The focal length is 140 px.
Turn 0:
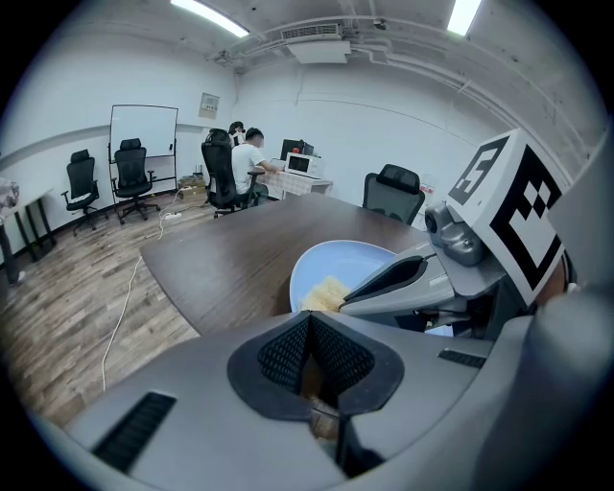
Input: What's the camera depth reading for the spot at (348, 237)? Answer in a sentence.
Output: The spot at (348, 237) sits about 36.9 centimeters away.
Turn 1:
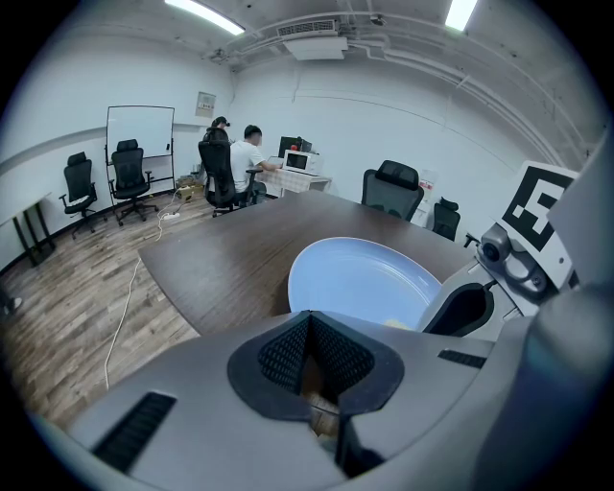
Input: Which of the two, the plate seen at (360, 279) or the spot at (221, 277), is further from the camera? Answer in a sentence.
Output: The plate seen at (360, 279) lies farther out.
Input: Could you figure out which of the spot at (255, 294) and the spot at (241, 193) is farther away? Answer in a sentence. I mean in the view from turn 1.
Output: The spot at (241, 193) is further away.
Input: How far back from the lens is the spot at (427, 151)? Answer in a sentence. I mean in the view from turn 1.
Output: The depth is 176.0 centimeters.
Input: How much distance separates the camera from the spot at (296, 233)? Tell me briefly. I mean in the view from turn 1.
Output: Around 31.7 centimeters.
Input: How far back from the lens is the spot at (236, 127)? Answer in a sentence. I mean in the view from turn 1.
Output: Its depth is about 284.7 centimeters.
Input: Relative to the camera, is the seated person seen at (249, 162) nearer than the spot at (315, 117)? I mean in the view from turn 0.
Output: Yes
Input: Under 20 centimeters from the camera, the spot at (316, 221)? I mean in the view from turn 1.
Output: No
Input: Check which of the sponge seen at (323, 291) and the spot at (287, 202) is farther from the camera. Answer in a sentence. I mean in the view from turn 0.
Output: The spot at (287, 202) is the more distant one.
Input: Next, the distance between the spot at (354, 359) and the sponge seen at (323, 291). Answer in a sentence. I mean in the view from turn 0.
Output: I get 8.3 centimeters.
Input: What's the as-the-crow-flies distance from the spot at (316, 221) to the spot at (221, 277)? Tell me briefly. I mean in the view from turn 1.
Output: Around 29.0 centimeters.
